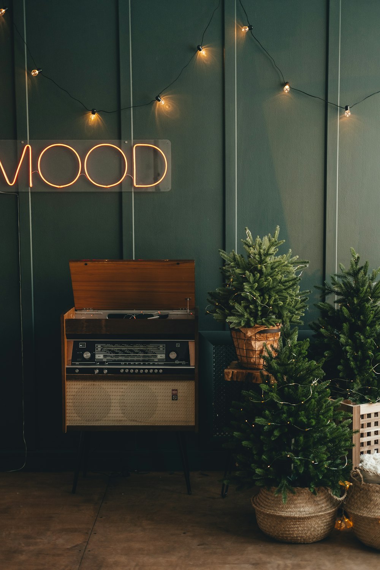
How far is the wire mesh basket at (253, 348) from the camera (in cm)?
288.3
